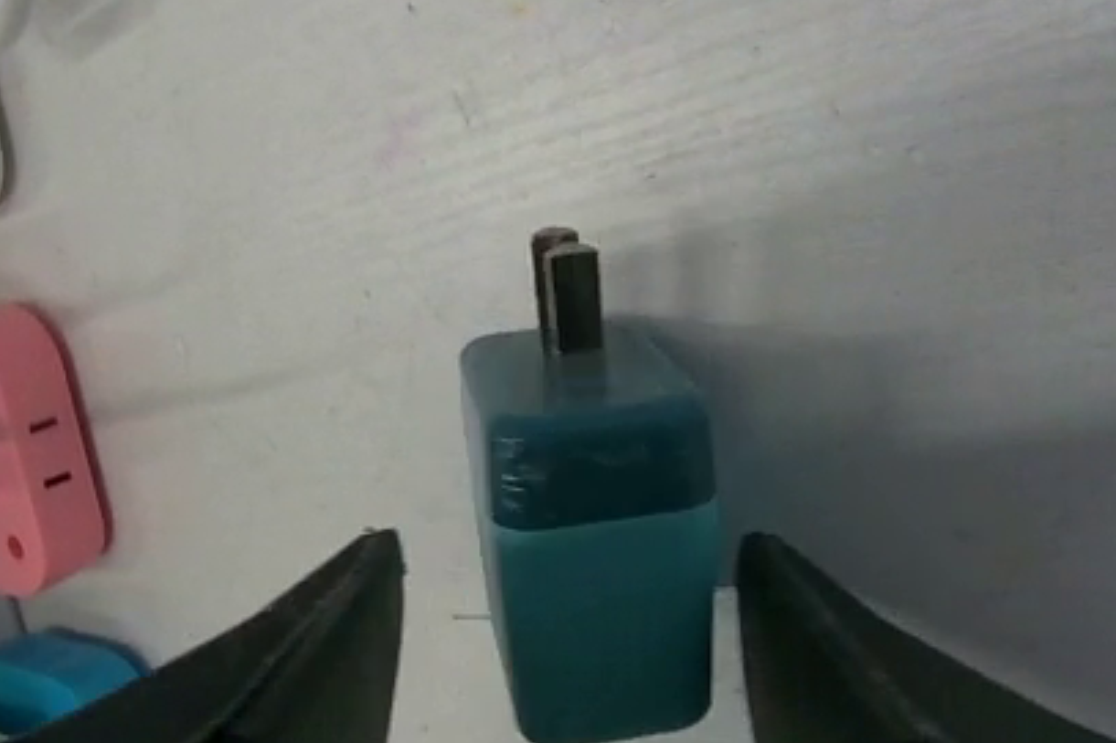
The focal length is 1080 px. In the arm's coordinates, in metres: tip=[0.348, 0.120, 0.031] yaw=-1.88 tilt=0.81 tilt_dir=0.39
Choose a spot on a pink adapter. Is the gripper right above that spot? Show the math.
Pink adapter: at (4, 511)
Going straight down, the gripper lands at: (646, 516)
Offset right in the image ≈ -0.151 m
Offset up in the image ≈ -0.025 m
Image right, in the arm's axes = (cos(yaw), sin(yaw)) = (cos(-1.88), sin(-1.88)) = (-0.304, -0.953)
Image up, in the arm's axes = (-sin(yaw), cos(yaw)) = (0.953, -0.304)
Move = offset right × image right + offset up × image up = -0.151 × (-0.304, -0.953) + (-0.025) × (0.953, -0.304) = (0.022, 0.152) m
Target = tip + move = (0.348, 0.120) + (0.022, 0.152) = (0.370, 0.272) m
Length of the move = √(0.022² + 0.152²) = 0.154 m
Lined up (within 0.02 m)? 0.154 ≥ 0.02, so no
